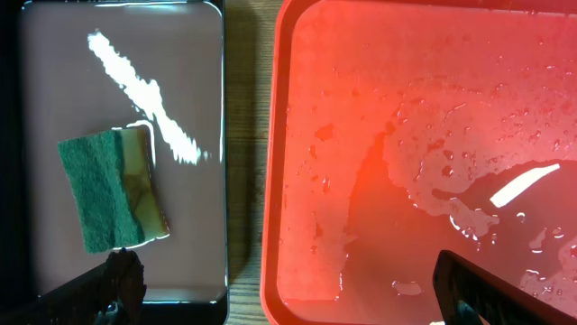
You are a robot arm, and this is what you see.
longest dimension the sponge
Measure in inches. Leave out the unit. 3.4
